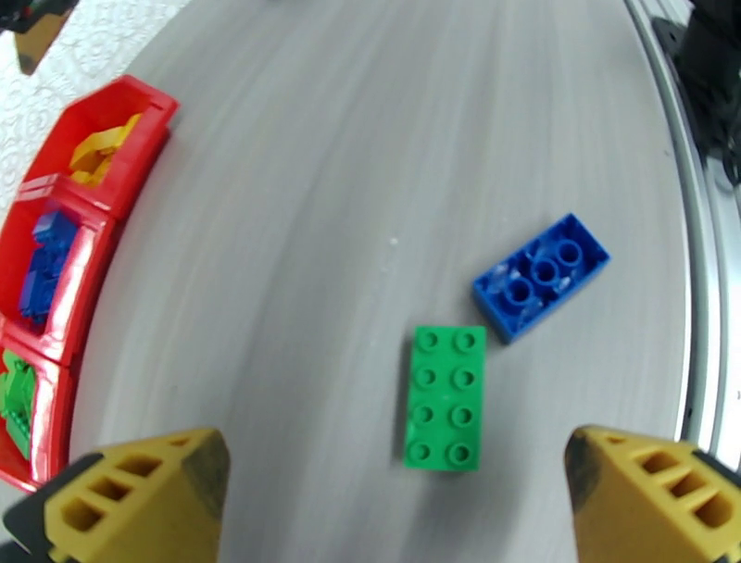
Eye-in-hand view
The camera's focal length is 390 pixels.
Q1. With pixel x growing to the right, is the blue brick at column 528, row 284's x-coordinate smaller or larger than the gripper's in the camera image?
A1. larger

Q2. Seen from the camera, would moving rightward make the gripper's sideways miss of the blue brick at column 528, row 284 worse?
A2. no

